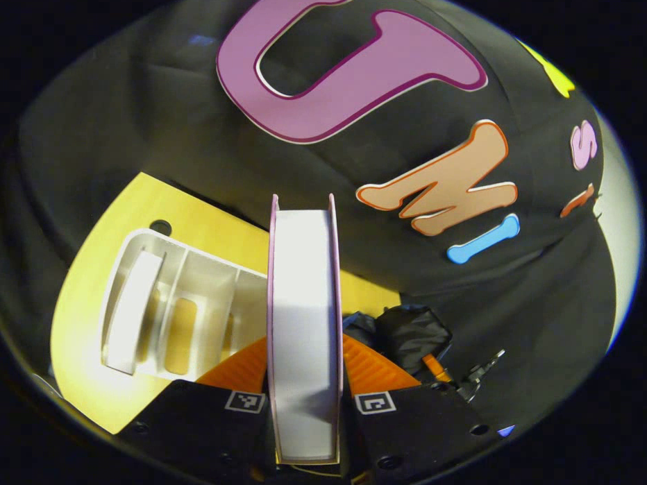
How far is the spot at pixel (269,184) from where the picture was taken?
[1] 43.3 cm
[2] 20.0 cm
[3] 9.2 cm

1

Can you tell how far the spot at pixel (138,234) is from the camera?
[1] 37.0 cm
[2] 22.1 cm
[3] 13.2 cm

2

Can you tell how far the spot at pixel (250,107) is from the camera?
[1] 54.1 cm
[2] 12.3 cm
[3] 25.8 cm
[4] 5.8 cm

3

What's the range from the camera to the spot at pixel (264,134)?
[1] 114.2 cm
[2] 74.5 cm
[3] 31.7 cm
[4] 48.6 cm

3

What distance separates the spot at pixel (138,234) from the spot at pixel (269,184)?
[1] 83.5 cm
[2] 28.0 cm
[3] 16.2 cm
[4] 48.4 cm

2

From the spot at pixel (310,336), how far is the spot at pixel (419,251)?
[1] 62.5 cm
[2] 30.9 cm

1

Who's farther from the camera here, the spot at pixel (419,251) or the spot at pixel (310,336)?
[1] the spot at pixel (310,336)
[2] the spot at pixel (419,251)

2

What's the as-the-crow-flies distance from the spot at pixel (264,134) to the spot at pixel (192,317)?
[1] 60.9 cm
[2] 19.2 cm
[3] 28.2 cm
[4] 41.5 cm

4

